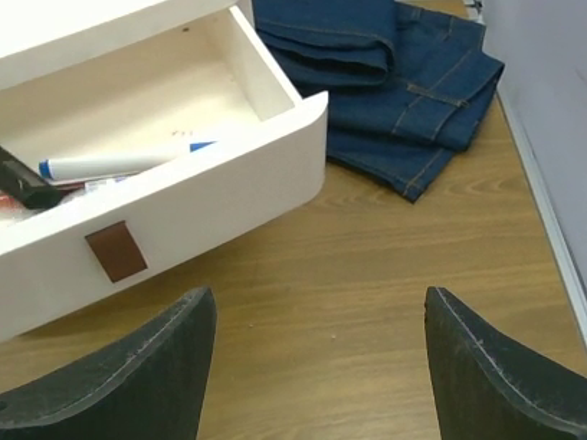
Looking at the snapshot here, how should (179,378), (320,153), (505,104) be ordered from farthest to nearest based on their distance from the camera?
(505,104) > (320,153) > (179,378)

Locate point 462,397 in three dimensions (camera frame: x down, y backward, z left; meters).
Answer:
(0.033, -0.101, -0.031)

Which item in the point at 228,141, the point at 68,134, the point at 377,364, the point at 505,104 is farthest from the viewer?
the point at 505,104

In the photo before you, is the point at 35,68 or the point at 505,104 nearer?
the point at 35,68

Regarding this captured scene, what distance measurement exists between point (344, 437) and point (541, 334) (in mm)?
188

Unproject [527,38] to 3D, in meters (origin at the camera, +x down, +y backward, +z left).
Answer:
(-0.209, -0.628, -0.268)

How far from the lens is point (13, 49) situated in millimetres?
304

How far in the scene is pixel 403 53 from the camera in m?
0.617

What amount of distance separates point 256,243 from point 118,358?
0.422m

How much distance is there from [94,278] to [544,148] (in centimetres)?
49.5

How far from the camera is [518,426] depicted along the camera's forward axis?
0.069m

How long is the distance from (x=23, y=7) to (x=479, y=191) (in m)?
0.406

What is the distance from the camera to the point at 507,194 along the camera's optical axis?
1.766 feet

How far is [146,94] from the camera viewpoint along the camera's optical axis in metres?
0.396

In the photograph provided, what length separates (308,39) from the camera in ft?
1.893

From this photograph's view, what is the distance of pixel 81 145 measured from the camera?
37.4cm

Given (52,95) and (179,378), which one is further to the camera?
(52,95)

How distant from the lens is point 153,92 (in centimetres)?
39.7

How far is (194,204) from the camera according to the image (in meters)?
0.305

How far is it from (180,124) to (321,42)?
0.812 ft

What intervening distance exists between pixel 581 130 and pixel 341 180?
0.240 metres

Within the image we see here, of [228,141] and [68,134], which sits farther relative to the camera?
[68,134]

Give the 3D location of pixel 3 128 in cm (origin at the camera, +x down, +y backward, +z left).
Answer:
(-5.8, -37.6, 18.5)
